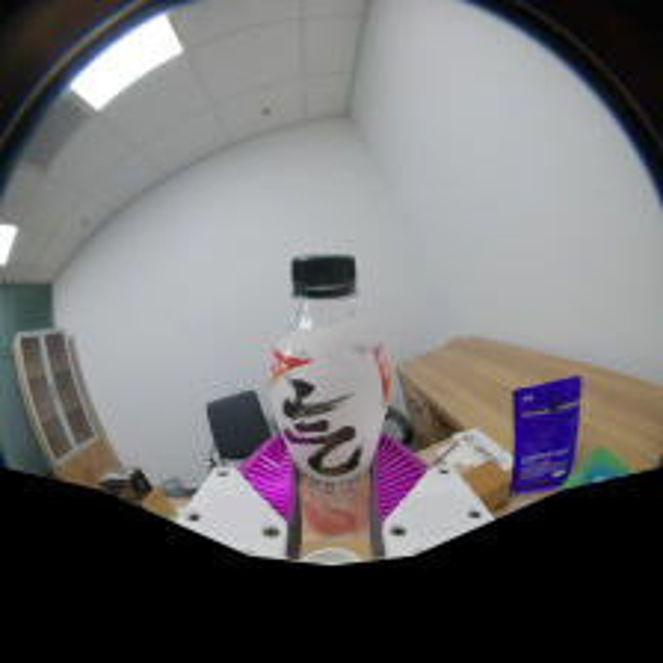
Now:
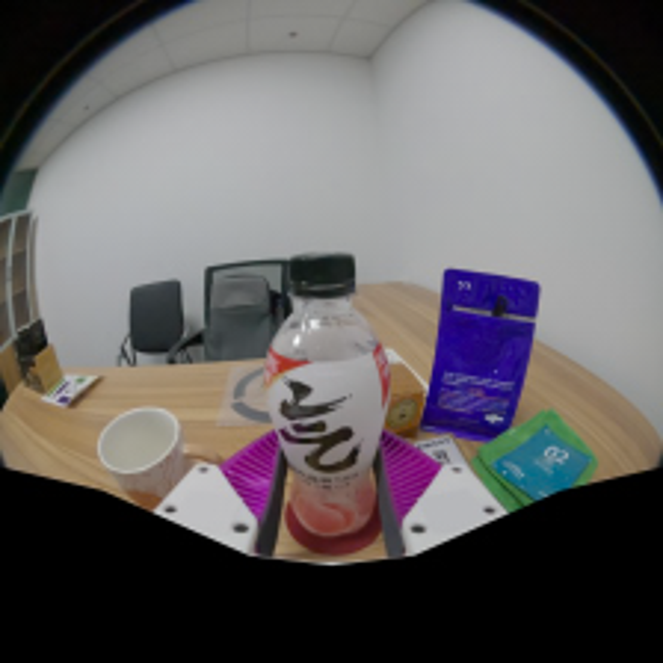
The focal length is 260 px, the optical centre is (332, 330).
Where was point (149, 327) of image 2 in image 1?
[234, 436]
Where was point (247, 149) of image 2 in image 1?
[278, 249]
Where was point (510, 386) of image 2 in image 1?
[567, 450]
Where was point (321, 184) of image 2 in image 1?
[358, 265]
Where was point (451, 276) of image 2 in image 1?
[519, 393]
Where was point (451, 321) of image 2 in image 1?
[522, 424]
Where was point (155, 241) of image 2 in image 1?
[216, 354]
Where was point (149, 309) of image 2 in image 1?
[229, 420]
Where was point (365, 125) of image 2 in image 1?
[376, 191]
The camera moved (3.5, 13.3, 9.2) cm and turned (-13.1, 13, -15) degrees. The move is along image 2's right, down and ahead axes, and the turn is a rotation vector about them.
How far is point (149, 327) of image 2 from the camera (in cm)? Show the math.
In image 1: (234, 436)
Lens distortion: too large to triangulate
Depth ≈ 116.5 cm
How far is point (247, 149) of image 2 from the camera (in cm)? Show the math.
In image 1: (278, 249)
Lens distortion: too large to triangulate
Depth ≈ 122.8 cm
